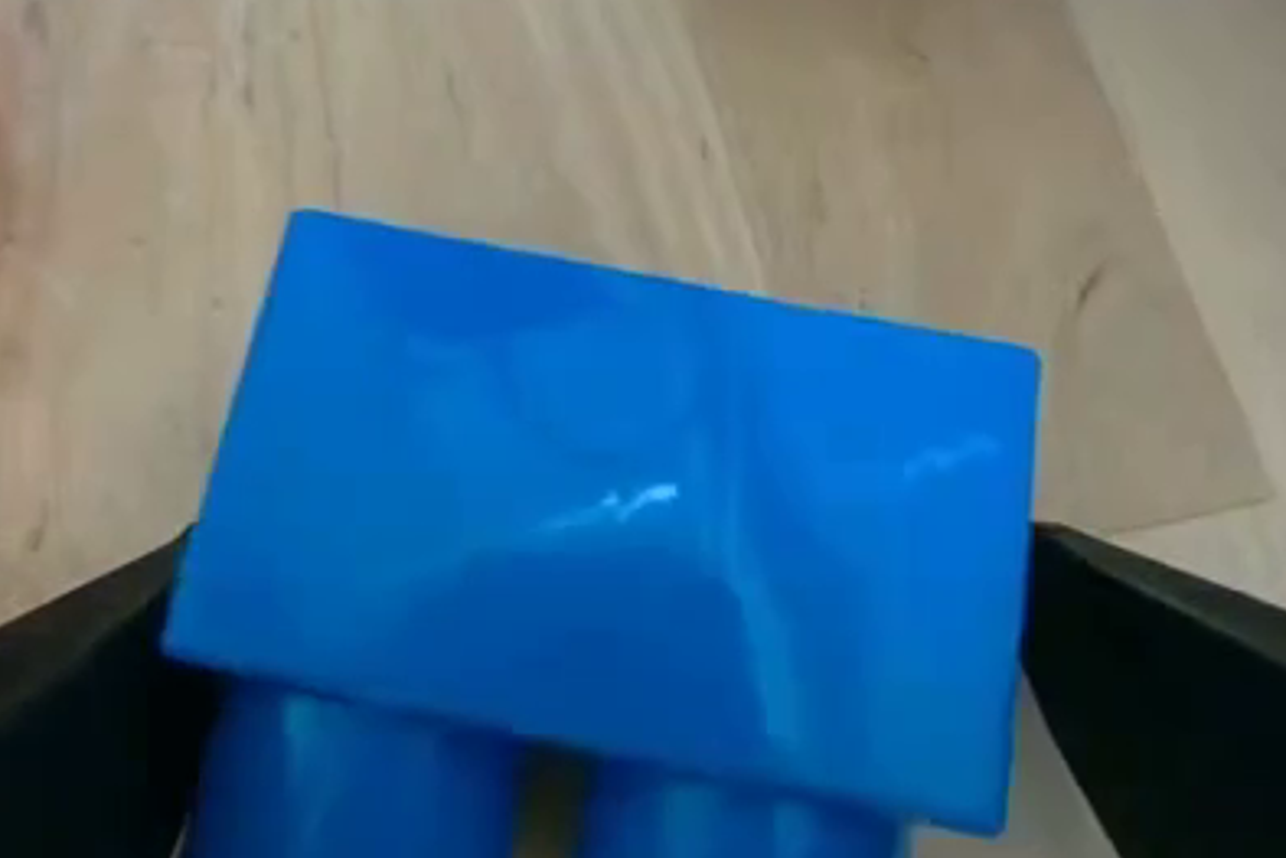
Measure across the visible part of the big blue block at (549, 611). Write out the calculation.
Physical size ≈ 6.5 cm
Edges: (179, 580), (1021, 651)
Size in pixels = √((1021 − 179)² + (651 − 580)²) = 845 px
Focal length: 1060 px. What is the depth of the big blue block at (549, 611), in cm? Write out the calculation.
Depth = focal length × physical size / size in pixels = 1060 × 6.5 / 845 = 8.2 cm
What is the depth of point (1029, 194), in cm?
12.5
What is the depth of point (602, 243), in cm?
12.3
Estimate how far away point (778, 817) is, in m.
0.08
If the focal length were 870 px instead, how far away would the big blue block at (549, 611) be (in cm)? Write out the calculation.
Depth = focal length × physical size / size in pixels = 870 × 6.5 / 845 = 6.7 cm
